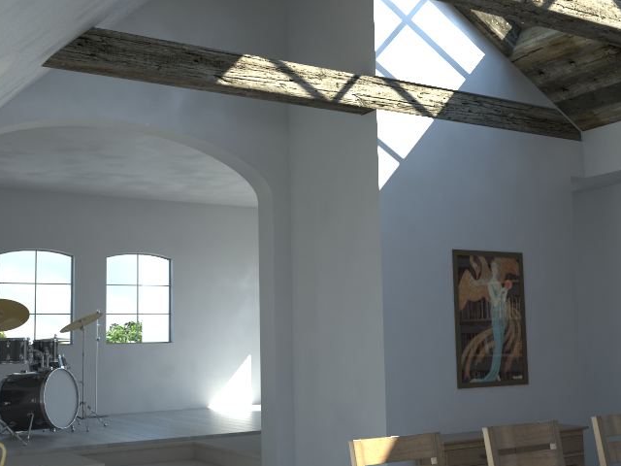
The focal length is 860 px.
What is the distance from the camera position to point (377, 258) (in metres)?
6.19

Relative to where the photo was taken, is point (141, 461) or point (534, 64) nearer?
point (534, 64)

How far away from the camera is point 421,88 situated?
6.56 m

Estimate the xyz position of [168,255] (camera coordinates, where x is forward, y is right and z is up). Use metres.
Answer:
(12.20, -2.01, -0.32)

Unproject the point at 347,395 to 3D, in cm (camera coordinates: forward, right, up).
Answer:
(643, 28, -122)

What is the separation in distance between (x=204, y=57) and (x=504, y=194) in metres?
2.70

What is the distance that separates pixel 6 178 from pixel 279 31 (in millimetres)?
4660

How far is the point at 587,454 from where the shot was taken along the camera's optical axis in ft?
25.9

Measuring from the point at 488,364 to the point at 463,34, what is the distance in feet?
8.55

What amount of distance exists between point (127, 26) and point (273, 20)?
1324 mm

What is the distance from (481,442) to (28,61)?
12.7 feet

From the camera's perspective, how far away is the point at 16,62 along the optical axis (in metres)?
4.10

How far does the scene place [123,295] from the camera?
39.0 feet

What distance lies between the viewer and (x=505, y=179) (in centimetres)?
690

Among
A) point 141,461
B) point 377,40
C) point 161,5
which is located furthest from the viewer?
point 141,461

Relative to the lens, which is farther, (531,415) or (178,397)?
(178,397)

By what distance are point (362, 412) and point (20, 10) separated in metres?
4.24

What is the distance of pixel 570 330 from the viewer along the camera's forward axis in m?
7.10

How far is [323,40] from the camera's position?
6973mm

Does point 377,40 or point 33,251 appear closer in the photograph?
point 377,40

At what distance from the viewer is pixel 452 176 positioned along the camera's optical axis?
21.7 feet

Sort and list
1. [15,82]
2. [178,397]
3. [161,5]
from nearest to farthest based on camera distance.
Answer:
[15,82] < [161,5] < [178,397]

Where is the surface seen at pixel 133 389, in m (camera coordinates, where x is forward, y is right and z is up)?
(11.70, -2.40, -2.13)
